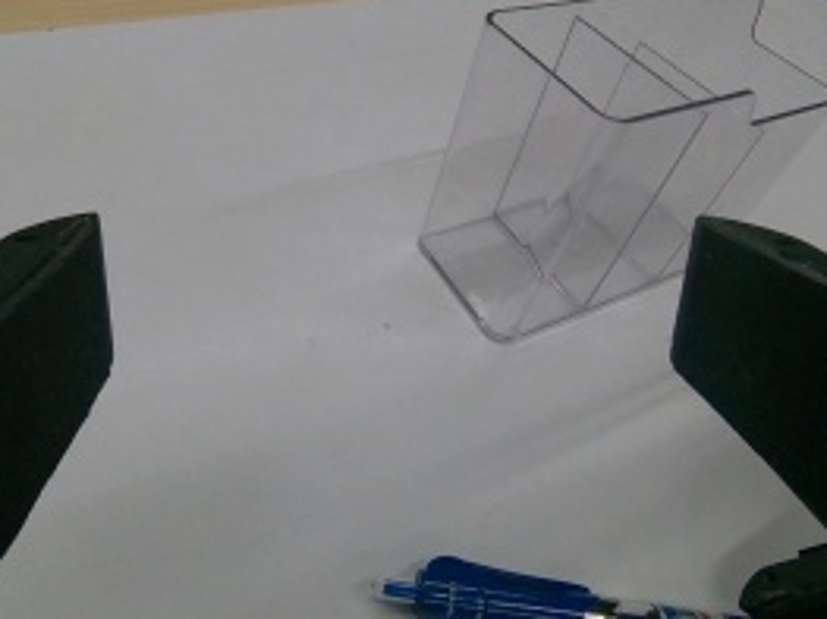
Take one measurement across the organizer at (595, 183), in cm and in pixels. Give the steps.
Physical size: about 16.1 cm
Edge pixels: (430, 263), (759, 9)
Apparent size = sqrt((759 - 430)^2 + (263 - 9)^2) = 416 px
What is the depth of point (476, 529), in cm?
20.3
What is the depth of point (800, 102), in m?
0.25
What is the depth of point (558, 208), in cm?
20.6
